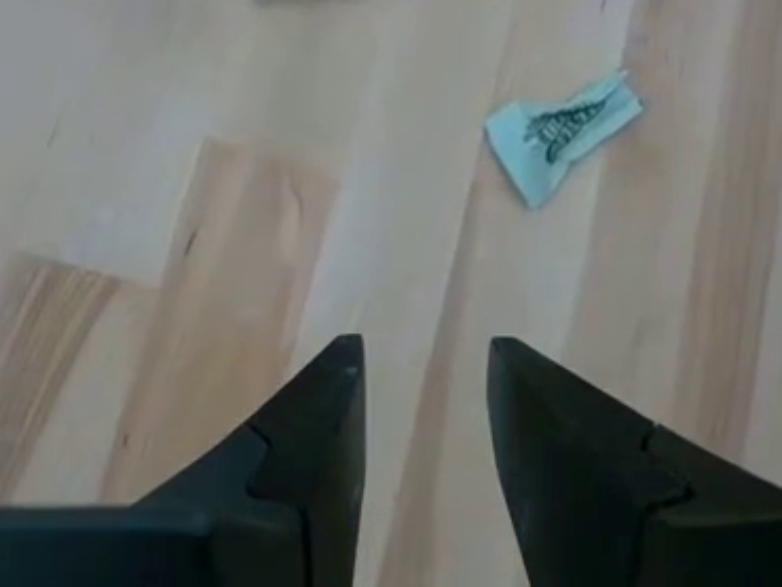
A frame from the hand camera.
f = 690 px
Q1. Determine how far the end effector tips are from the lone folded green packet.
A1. roughly 150 mm

